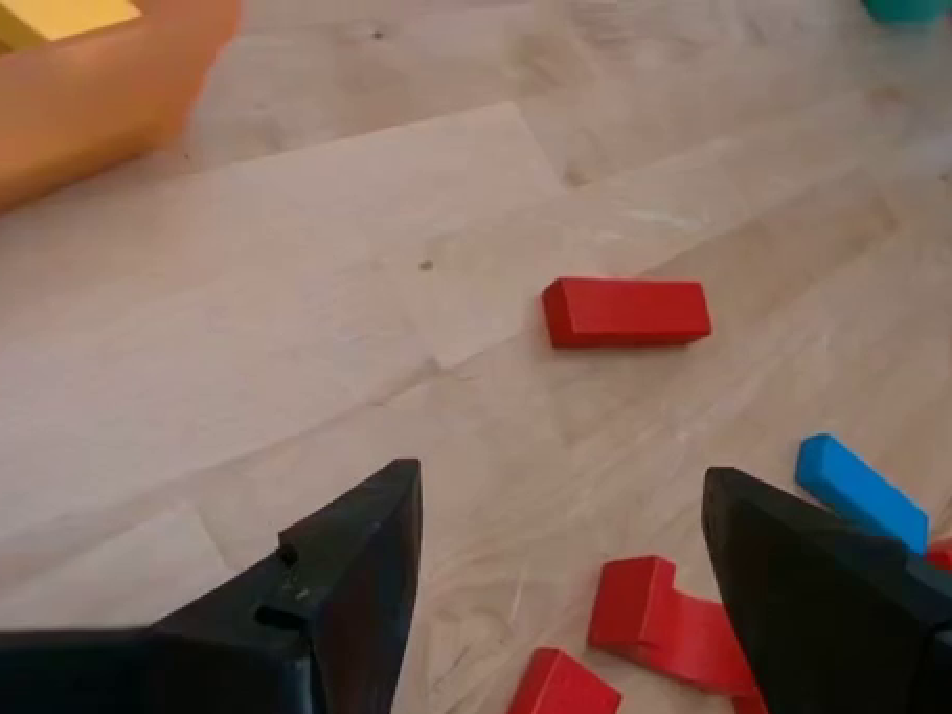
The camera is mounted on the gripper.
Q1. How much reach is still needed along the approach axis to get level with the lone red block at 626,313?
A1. 17.2 cm

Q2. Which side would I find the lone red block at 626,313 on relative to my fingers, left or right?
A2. Right

